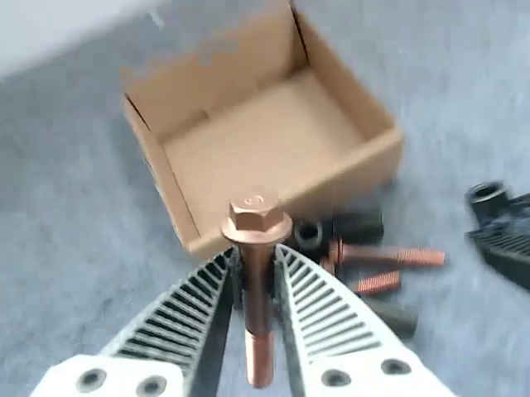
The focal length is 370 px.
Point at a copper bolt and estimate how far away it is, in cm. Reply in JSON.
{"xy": [258, 318], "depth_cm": 13.0}
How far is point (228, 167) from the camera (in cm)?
30.3
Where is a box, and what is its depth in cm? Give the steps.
Pixel: (166, 178)
Edges: (151, 173), (356, 79)
Apparent size = √((356 - 151)² + (173 - 79)²) = 226 px
True size ≈ 15.8 cm
Distance from the camera = focal length × true size / apparent size = 370 × 15.8 / 226 = 25.9 cm
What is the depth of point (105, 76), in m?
0.374
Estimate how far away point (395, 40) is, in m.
0.329
